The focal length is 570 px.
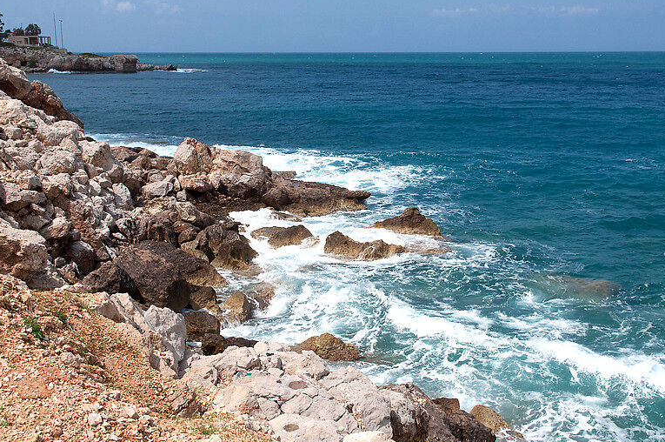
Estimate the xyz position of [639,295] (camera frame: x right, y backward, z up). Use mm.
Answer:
(11908, -22059, -2879)

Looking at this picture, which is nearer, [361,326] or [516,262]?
[361,326]

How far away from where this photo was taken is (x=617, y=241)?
27.4 meters

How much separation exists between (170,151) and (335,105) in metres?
35.9

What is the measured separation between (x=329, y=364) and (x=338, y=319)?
3333mm

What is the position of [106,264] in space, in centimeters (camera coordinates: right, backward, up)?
(-717, -1812, -136)

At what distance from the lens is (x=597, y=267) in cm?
2453

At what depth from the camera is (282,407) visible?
10516mm

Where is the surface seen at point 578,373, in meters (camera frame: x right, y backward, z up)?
(7.44, -17.26, -4.61)

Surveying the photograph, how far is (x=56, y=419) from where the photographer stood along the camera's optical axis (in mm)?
8415

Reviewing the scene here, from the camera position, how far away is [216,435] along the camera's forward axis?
931 centimetres

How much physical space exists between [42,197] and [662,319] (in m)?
21.7

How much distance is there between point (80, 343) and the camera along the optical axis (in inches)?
421

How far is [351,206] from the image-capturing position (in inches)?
1243

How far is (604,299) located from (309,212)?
15.0 m

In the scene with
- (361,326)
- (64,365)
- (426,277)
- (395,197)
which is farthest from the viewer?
(395,197)

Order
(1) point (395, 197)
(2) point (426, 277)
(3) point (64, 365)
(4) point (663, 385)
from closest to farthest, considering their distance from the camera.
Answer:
(3) point (64, 365) → (4) point (663, 385) → (2) point (426, 277) → (1) point (395, 197)

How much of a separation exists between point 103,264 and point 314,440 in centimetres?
1216

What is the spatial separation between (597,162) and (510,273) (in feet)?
75.8

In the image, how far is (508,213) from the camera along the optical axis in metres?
31.9

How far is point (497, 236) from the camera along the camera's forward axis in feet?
93.1

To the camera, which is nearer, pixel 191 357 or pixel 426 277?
pixel 191 357

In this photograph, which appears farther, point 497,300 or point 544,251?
point 544,251
